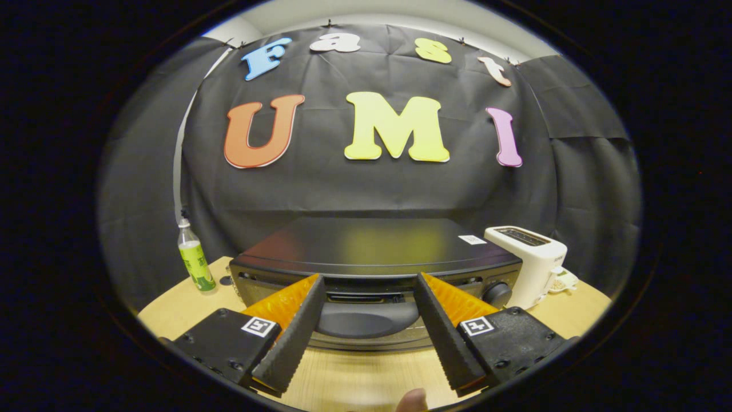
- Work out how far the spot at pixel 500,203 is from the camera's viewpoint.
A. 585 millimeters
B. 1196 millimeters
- A
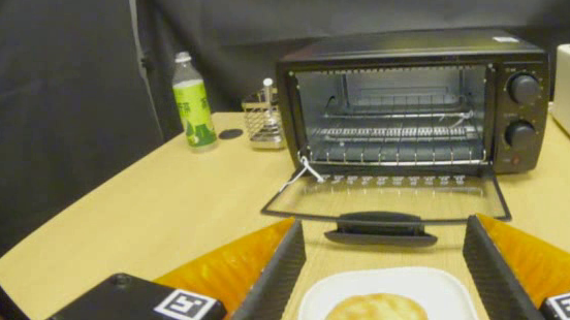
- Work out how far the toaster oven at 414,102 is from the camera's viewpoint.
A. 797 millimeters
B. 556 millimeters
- B
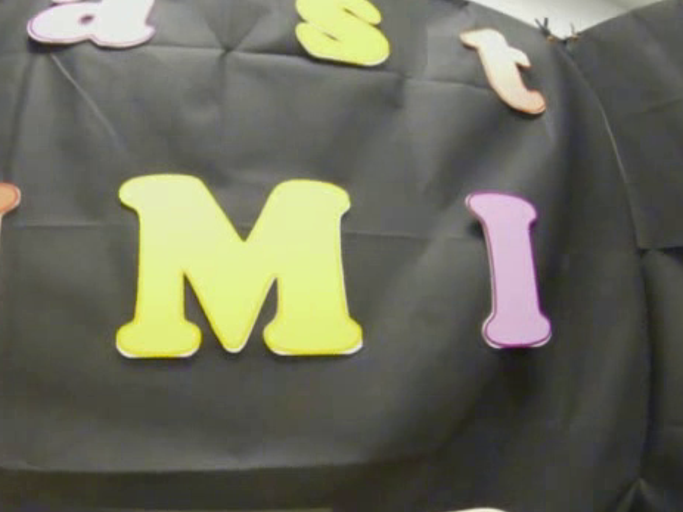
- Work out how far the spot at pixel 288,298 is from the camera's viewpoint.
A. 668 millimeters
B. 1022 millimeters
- A
